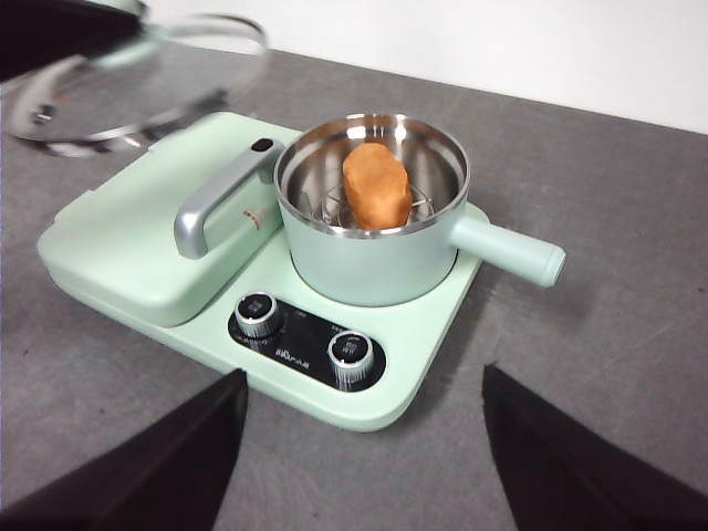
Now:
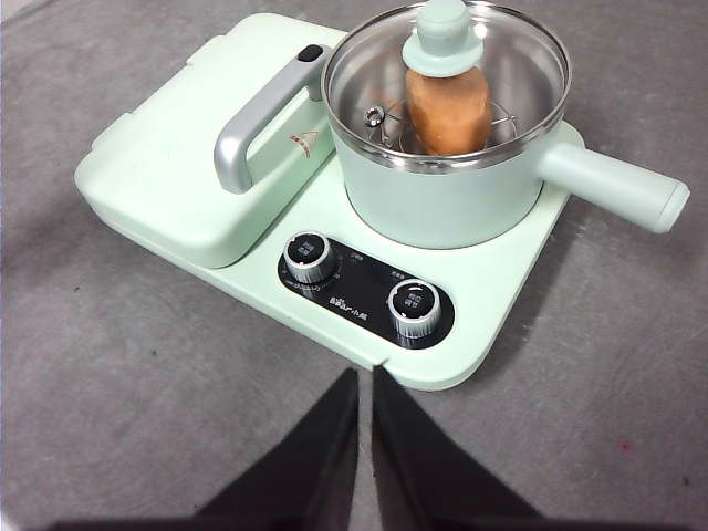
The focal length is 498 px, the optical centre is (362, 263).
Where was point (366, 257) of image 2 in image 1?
[309, 314]
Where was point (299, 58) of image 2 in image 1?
[252, 148]
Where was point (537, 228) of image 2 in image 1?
[454, 288]
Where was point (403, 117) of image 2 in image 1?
[340, 198]
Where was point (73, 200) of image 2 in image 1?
[27, 270]
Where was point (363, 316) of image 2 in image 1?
[305, 365]
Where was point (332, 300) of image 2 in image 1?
[278, 352]
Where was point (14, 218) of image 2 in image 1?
out of view
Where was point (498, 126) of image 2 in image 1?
[418, 207]
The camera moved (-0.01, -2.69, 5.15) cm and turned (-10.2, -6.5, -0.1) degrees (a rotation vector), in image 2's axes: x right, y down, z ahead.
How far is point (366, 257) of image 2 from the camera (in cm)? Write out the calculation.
Same point in image 1: (309, 314)
Lens distortion: small
Corrected for the turn = (309, 314) rotated by (10.2, 6.5, 0.1) degrees = (366, 225)
Parallax in y = 225 − 257 = -32 px
Pixels from centre = 225 − 263 = -38 px
Depth = (focal length × move down − pixels from centre × move ahead) / parallax = (498 × (-2.69) − (-38) × 5.15) / (-32) = (-1339.62 − (-195.7)) / (-32) = -1143.92 / (-32) = 35.7 cm
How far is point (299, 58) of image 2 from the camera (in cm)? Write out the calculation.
Same point in image 1: (252, 148)
Lens distortion: small
Corrected for the turn = (252, 148) rotated by (10.2, 6.5, 0.1) degrees = (306, 53)
Parallax in x = 306 − 299 = 7 px, too small to triangulate
Depth by eye ≈ 38.1 cm
